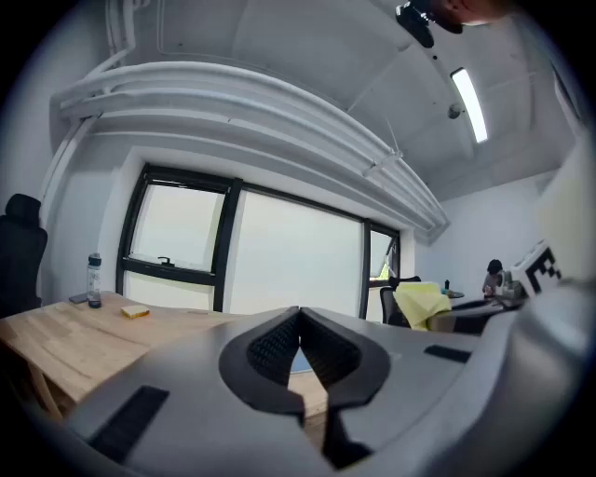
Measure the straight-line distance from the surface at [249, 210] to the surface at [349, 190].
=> About 1.05 meters
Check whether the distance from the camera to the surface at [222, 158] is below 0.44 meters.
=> No
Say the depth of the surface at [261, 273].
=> About 1.27 meters
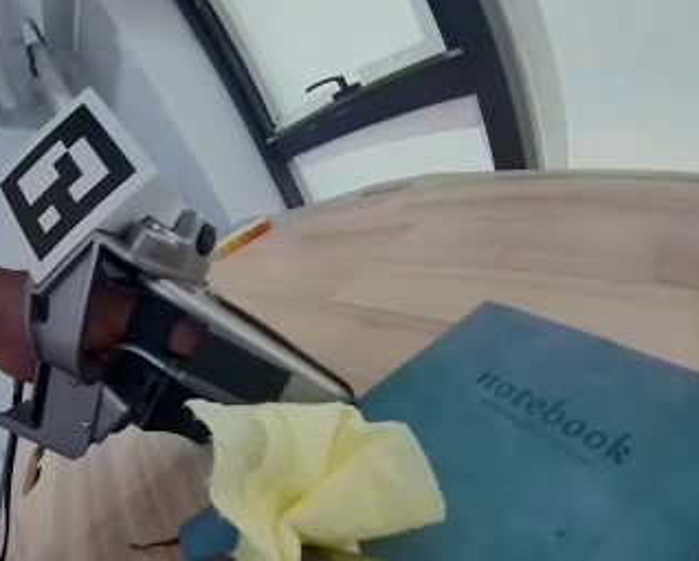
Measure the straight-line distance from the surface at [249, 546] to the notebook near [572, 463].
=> About 0.11 meters
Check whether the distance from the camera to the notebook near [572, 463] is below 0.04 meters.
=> No
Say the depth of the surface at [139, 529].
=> About 0.13 meters
